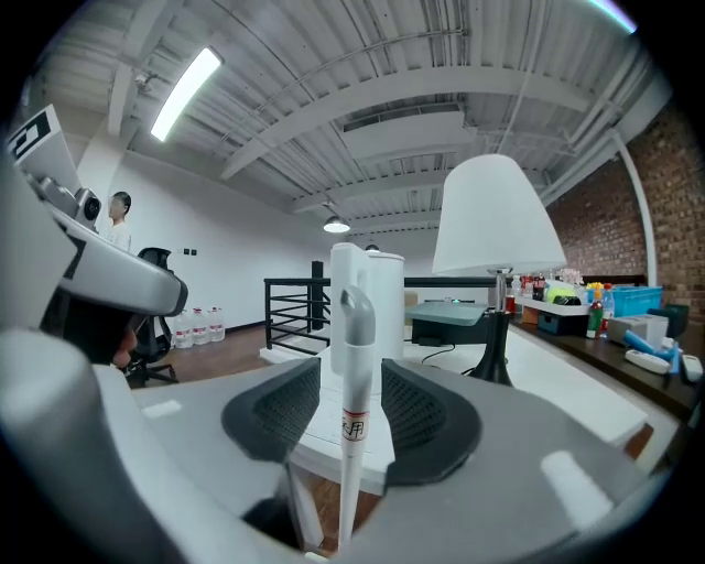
Calculate the distance from the point at column 245, row 301 to the point at column 303, row 257. Measure in meters. Answer: about 1.86 metres
Tell me how far into the scene the point at column 391, row 215 sits, measured from the camera. Measure in meters. Answer: about 4.53 metres
i need the depth for the point at column 333, row 347
Measure in meters. Answer: about 0.18 metres
Guess how far the point at column 459, row 269 is from the lens. Measure in meters. Answer: about 0.19 metres
Distance of the point at column 333, row 347 relative to the point at column 238, row 182 (meters)? Answer: about 3.55 metres
Between the point at column 388, row 331 and the point at column 391, row 215, how far is it (meters)? Answer: about 4.84 metres
